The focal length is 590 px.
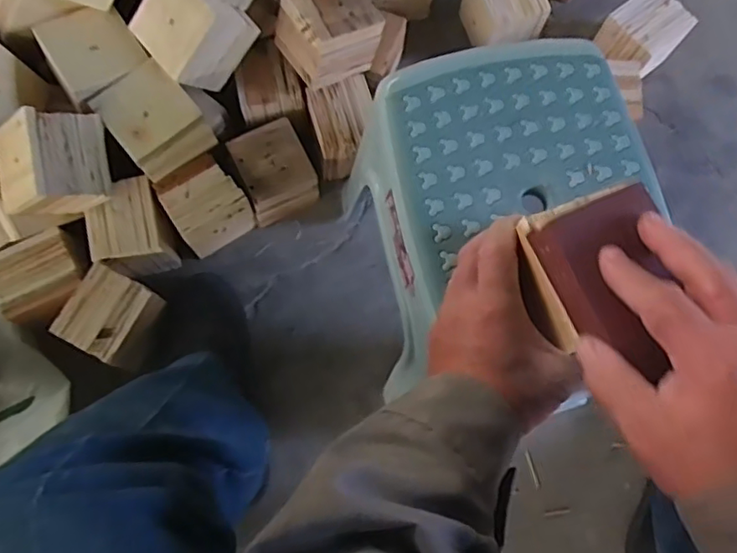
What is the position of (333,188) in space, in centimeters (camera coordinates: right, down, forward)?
(-4.8, -12.1, 82.1)

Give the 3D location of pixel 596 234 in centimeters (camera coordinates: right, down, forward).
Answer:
(13.5, -2.5, 35.1)

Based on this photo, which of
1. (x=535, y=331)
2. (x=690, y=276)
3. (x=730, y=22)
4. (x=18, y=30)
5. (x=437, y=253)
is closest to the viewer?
(x=690, y=276)

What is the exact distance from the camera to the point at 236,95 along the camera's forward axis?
772 millimetres

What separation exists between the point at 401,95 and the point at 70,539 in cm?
40.9

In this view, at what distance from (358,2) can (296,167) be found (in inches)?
8.30

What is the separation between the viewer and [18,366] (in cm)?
73.1

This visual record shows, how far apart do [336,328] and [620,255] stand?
0.474m

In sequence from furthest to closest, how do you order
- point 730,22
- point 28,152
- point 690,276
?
point 730,22 → point 28,152 → point 690,276

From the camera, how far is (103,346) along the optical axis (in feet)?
2.204

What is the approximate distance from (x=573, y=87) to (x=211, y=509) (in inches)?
17.56

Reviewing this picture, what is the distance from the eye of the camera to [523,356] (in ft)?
1.260

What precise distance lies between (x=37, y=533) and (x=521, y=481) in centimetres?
58.4

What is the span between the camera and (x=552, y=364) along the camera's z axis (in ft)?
1.270

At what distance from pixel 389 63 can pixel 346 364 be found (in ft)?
1.306

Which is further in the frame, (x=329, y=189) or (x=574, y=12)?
(x=574, y=12)

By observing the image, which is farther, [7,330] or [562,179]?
[7,330]

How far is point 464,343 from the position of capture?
0.391 meters

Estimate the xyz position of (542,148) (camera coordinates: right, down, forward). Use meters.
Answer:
(0.148, -0.109, 0.507)

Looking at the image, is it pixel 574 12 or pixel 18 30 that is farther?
pixel 574 12

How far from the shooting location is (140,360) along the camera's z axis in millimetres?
703

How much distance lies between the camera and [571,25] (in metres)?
0.894

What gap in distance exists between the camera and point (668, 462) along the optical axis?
0.288m
